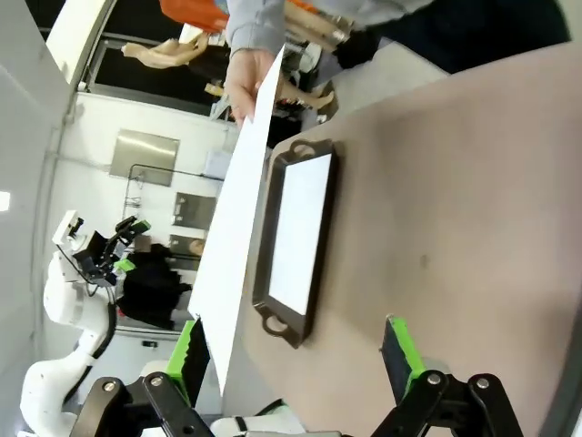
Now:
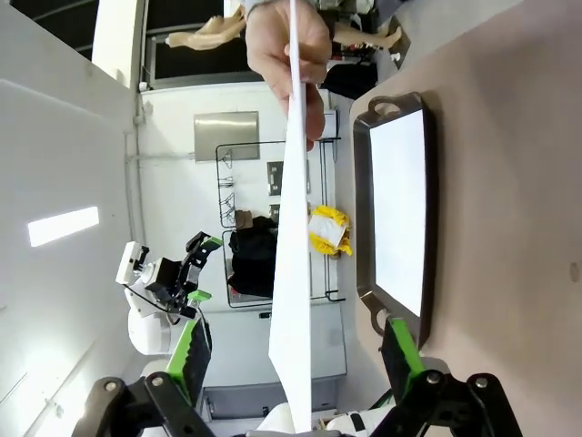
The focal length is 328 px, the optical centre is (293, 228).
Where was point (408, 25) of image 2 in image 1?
[341, 91]
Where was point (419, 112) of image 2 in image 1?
[329, 155]
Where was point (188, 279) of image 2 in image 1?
[115, 253]
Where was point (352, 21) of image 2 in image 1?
[291, 76]
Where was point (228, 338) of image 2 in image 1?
[108, 359]
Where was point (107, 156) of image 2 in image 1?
[31, 145]
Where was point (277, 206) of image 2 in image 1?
[178, 237]
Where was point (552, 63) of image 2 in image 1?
[428, 128]
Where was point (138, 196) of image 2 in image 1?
[48, 194]
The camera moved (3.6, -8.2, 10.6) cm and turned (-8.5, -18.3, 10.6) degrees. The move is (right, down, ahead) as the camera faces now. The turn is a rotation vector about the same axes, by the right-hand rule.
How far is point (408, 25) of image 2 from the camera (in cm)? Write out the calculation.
Same point in image 1: (341, 91)
Lens distortion: too large to triangulate
Depth ≈ 186.4 cm
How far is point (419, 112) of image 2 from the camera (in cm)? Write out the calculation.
Same point in image 1: (329, 155)
Lens distortion: too large to triangulate
Depth ≈ 41.8 cm
